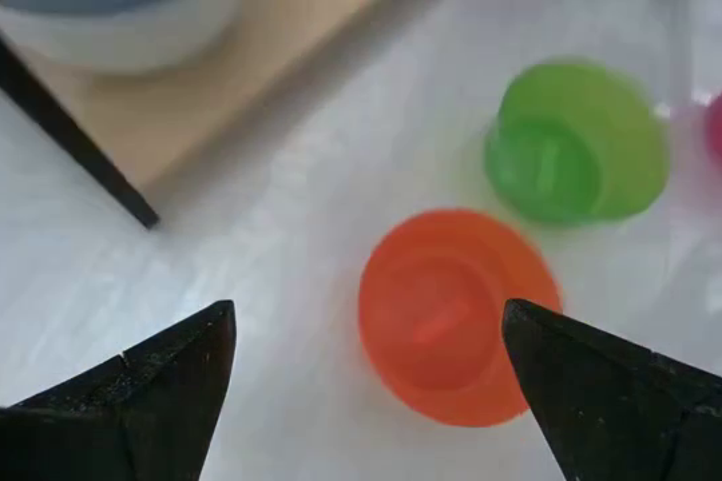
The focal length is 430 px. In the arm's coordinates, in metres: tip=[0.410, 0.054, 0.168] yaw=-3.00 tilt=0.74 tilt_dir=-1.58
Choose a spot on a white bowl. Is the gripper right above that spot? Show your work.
White bowl: at (130, 42)
Where the gripper would land: (310, 378)
Gap right in the picture ≈ -0.096 m
Gap up in the picture ≈ 0.135 m
Picture right, in the arm's axes = (cos(yaw), sin(yaw)) = (cos(-3.00), sin(-3.00)) = (-0.990, -0.141)
Picture up, in the arm's axes = (-sin(yaw), cos(yaw)) = (0.141, -0.990)
Move = gap right × picture right + gap up × picture up = -0.096 × (-0.990, -0.141) + 0.135 × (0.141, -0.990) = (0.114, -0.120) m
Target = tip + move = (0.410, 0.054) + (0.114, -0.120) = (0.524, -0.066) m
Distance to move = √(0.114² + (-0.120)²) = 0.166 m
Lined up (within 0.02 m)? 0.166 ≥ 0.02, so no
